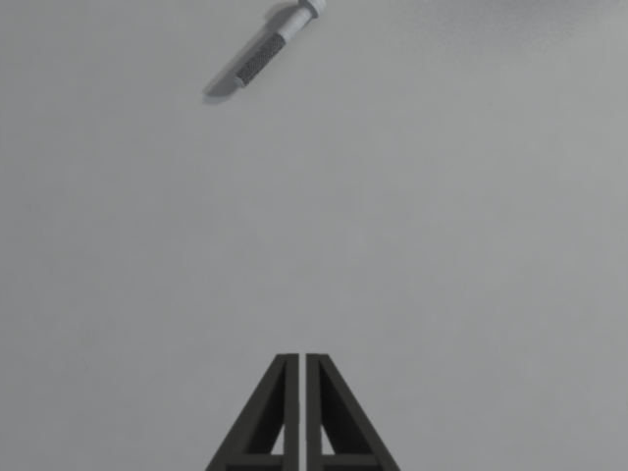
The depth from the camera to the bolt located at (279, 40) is 269 mm.
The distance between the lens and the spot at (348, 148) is 268 mm.
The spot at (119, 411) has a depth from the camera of 243 mm.
